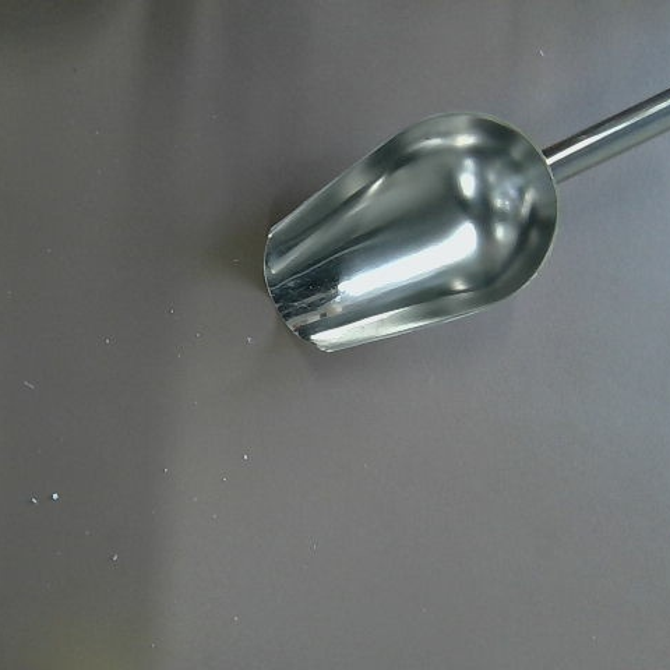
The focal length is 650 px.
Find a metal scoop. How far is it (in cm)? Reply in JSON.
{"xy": [436, 226], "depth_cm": 32.4}
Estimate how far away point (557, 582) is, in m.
0.355
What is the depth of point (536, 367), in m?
0.355
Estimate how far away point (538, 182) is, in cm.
30.9
